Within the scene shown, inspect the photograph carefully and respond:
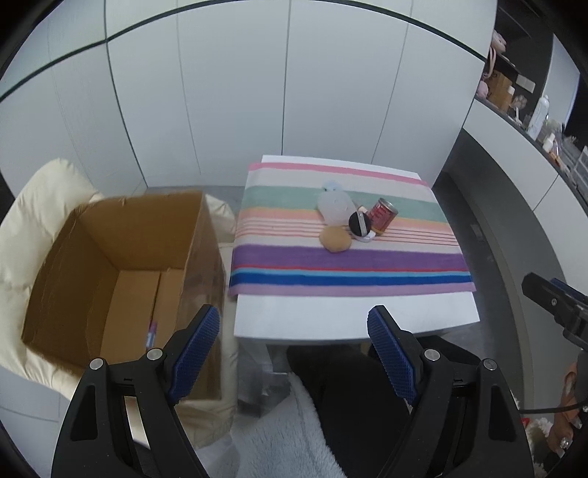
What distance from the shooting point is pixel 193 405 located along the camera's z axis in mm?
296

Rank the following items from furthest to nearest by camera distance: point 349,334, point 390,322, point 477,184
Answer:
point 477,184 → point 349,334 → point 390,322

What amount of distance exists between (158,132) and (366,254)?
115.6 centimetres

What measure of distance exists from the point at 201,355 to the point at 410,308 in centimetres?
41.7

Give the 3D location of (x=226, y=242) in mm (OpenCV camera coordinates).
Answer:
(-149, -16, 496)

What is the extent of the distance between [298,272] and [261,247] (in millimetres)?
94

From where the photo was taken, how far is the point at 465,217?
4.100 feet

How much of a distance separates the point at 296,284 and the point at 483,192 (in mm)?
1665

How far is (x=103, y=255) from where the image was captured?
0.37 m

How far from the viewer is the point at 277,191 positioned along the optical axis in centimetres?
55.7

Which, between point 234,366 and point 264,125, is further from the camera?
point 264,125

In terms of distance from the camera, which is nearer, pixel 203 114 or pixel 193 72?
pixel 193 72

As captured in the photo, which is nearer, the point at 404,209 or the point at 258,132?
the point at 404,209

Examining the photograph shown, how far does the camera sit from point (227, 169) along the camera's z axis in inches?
44.76

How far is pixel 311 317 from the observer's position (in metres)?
0.38

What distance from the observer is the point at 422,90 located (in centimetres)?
68.9

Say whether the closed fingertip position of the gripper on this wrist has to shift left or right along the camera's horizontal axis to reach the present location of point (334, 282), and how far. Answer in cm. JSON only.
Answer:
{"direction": "right", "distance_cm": 7.9}

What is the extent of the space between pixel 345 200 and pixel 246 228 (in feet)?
0.75

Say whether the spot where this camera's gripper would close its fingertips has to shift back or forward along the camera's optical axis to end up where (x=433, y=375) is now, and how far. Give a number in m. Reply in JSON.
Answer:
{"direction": "back", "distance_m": 0.072}

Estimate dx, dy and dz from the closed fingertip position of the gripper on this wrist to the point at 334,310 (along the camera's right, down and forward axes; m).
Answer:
(0.074, 0.075, 0.256)

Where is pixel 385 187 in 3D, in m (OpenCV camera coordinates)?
(0.271, -0.180, 0.605)

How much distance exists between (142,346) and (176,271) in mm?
181

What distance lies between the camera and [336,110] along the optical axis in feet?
2.77

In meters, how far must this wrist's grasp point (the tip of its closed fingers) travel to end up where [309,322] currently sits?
0.26

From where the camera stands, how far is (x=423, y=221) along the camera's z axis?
53.7cm

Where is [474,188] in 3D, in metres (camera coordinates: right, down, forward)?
(1.401, -0.469, 1.268)

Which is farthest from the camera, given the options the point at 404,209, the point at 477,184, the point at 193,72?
the point at 477,184
